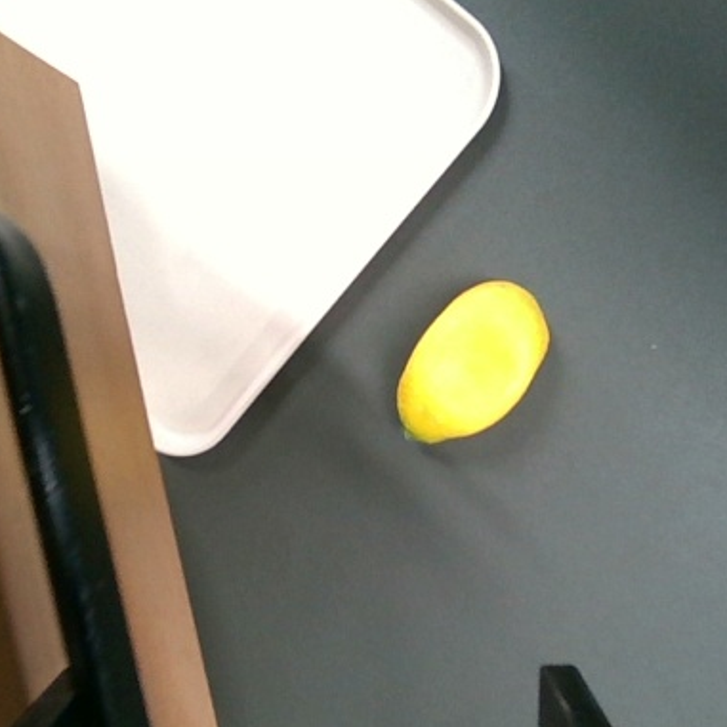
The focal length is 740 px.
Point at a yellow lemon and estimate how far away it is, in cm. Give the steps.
Pixel: (472, 361)
Endpoints: (414, 439), (530, 293)
Apparent size = √((530 - 414)² + (439 - 293)²) = 186 px
Physical size ≈ 8.7 cm
Depth = focal length · physical size / apparent size = 740 · 8.7 / 186 = 34.6 cm
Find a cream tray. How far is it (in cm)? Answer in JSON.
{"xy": [258, 161], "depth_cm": 37.9}
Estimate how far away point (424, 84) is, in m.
0.360
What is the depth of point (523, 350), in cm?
33.2
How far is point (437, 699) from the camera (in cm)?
39.9
